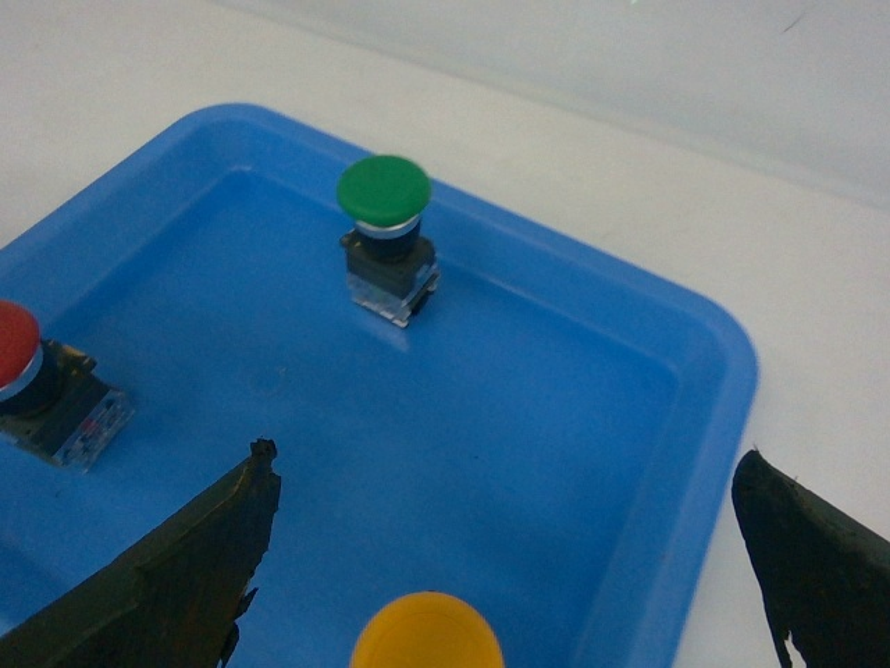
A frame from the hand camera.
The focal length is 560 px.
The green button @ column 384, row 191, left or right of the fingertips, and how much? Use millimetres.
Left 40 mm
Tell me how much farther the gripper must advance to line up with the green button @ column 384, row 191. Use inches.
Approximately 5.5 in
